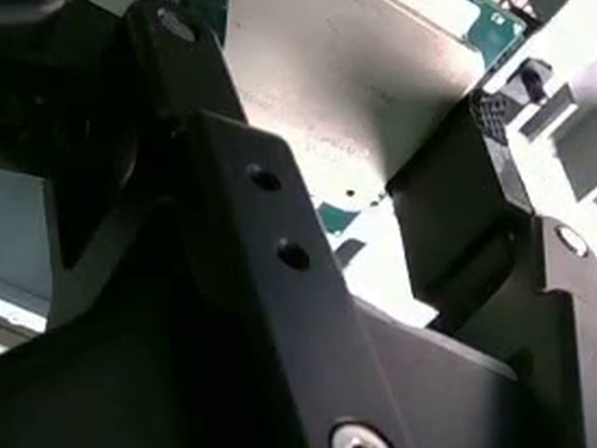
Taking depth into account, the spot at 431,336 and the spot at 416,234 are 6.1 cm apart.
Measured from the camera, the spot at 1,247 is 45.9 cm away.
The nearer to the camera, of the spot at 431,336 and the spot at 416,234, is the spot at 431,336.
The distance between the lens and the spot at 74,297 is 10.7 cm.
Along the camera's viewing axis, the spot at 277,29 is 15.1 cm out.
